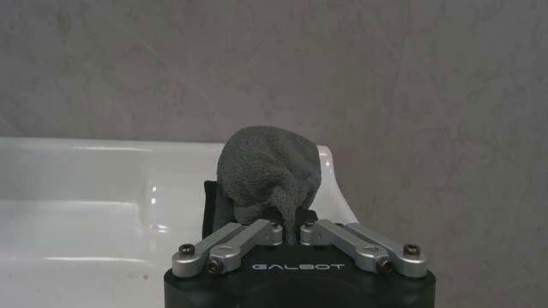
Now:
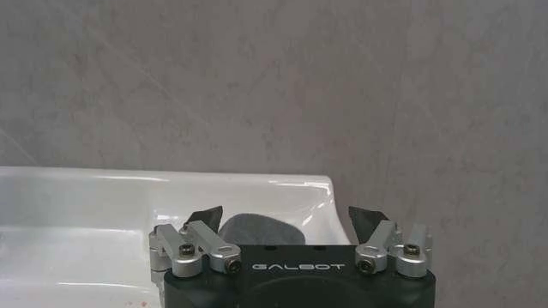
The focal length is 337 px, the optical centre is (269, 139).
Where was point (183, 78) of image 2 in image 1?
[178, 42]
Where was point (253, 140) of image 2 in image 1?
[251, 109]
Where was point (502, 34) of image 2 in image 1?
[506, 2]
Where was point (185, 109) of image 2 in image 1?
[180, 76]
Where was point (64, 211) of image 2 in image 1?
[52, 184]
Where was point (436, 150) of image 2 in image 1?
[433, 121]
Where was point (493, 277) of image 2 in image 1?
[479, 243]
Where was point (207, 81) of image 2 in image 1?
[204, 47]
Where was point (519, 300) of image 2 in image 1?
[501, 264]
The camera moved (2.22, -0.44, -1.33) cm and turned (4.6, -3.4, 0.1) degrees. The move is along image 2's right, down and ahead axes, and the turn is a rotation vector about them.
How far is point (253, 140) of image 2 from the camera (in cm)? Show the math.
Match in image 1: (251, 109)
Lens distortion: small
With the camera's turn undone = (251, 109) rotated by (-4.6, 3.4, -0.1) degrees = (271, 136)
Shift in x = 271 - 253 = 18 px
Pixels from centre = 271 - 269 = 2 px
Depth = (focal length · move right - pixels from centre · move ahead) / shift = (337 · 2.22 - 2 · (-1.33)) / 18 = (748.14 - (-2.66)) / 18 = 750.8 / 18 = 41.7 cm
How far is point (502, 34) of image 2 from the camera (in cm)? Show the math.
Match in image 1: (506, 2)
Lens distortion: small
With the camera's turn undone = (506, 2) rotated by (-4.6, 3.4, -0.1) degrees = (529, 27)
Shift in x = 529 - 502 = 27 px
Pixels from centre = 529 - 269 = 260 px
Depth = (focal length · move right - pixels from centre · move ahead) / shift = (337 · 2.22 - 260 · (-1.33)) / 27 = (748.14 - (-345.8)) / 27 = 1093.94 / 27 = 40.5 cm
